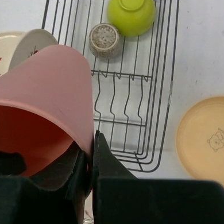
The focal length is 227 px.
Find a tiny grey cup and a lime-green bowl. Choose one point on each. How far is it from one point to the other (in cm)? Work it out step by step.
Tiny grey cup: pixel (103, 39), depth ≈ 48.0 cm
Lime-green bowl: pixel (132, 9), depth ≈ 45.9 cm
Offset across the image ≈ 8.0 cm
Depth offset = 48.0 − 45.9 = 2.1 cm
Straight-line distance = √(offset across the image² + depth offset²) = √(8.0² + 2.1²) = 8.3 cm
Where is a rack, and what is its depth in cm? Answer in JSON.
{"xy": [163, 77], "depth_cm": 51.7}
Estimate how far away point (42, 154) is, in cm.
17.6
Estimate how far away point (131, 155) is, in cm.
50.9
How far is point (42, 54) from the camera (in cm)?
18.3
